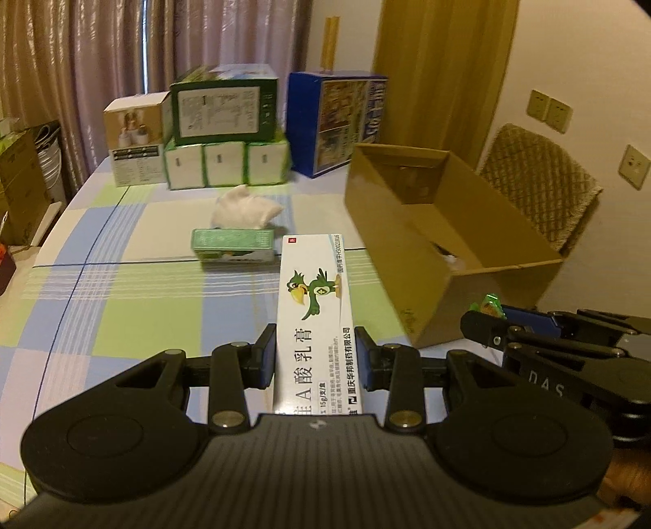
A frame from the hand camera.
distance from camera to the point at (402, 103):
78 cm
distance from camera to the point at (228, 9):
102 cm
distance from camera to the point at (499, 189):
85 cm
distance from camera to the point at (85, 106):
108 cm
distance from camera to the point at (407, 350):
10 cm
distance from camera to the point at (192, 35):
107 cm
